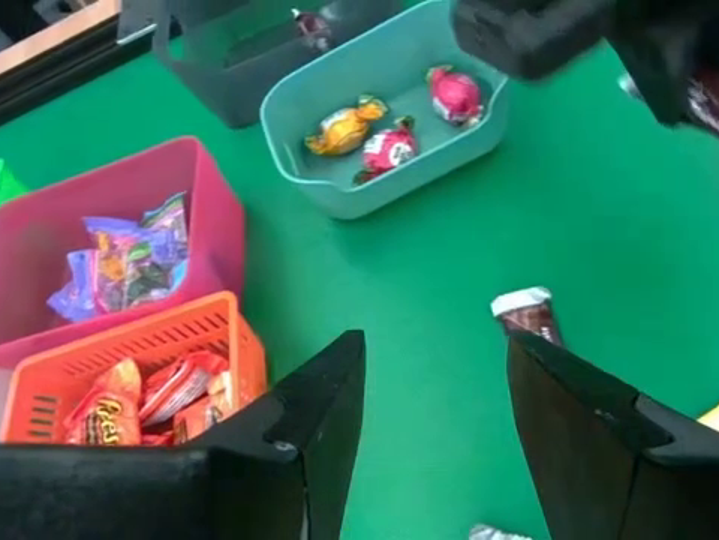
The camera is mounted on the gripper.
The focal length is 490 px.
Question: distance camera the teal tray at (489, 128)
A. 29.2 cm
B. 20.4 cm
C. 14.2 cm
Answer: A

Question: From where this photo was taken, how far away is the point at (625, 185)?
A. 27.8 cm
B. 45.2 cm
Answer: A

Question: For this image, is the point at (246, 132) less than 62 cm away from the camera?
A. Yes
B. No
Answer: A

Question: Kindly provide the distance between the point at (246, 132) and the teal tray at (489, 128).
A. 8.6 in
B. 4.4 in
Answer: A

